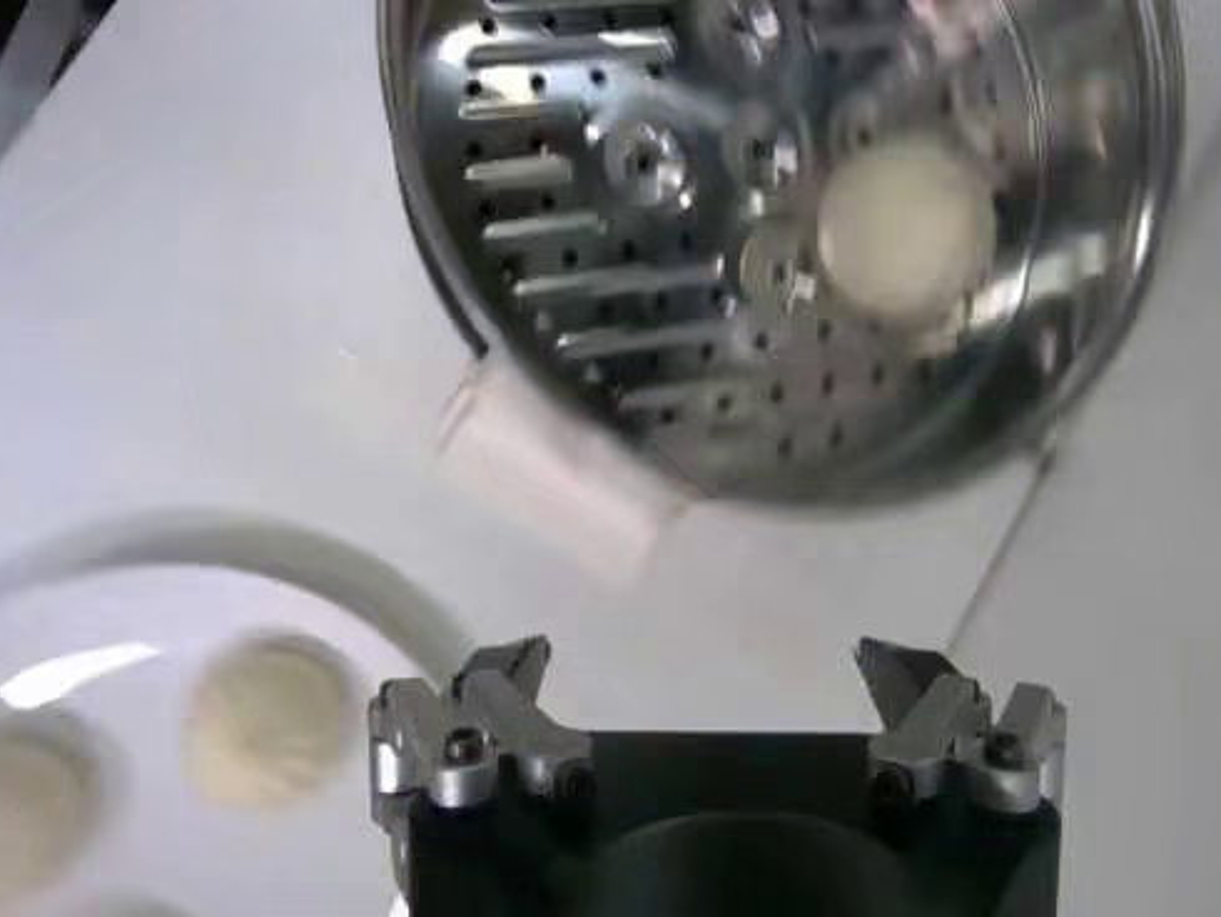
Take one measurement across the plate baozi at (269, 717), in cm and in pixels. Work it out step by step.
Physical span ≈ 9.1 cm
Edge pixels: (269, 639), (269, 806)
Span in the image = 806 − 639 = 167 px
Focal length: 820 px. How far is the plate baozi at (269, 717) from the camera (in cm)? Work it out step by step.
Distance from the camera = focal length × physical span ÷ span in the image = 820 × 9.1 ÷ 167 = 44.7 cm
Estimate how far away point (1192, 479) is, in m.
0.582
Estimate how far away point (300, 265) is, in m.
0.436
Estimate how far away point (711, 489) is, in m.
0.313
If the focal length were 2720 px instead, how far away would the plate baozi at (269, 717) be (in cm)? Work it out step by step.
Distance from the camera = focal length × physical span ÷ span in the image = 2720 × 9.1 ÷ 167 = 148.2 cm
